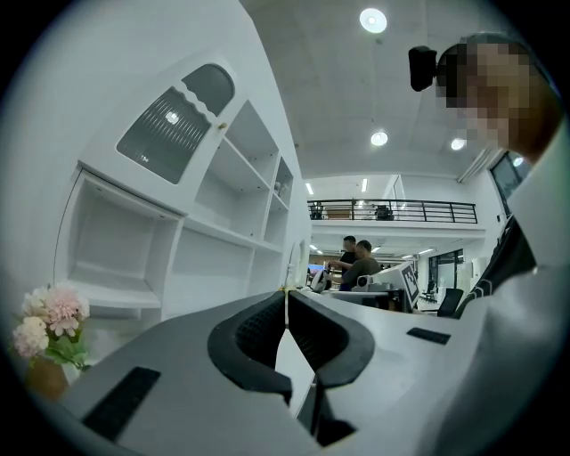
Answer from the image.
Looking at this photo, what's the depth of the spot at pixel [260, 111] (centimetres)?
approx. 107.4 cm
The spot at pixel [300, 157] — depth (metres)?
approx. 6.299 m
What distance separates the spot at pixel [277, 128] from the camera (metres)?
approx. 1.419 m
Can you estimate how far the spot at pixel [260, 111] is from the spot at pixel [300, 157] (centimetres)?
approx. 582.7 cm
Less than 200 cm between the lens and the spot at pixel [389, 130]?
no
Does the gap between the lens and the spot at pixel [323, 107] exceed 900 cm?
no
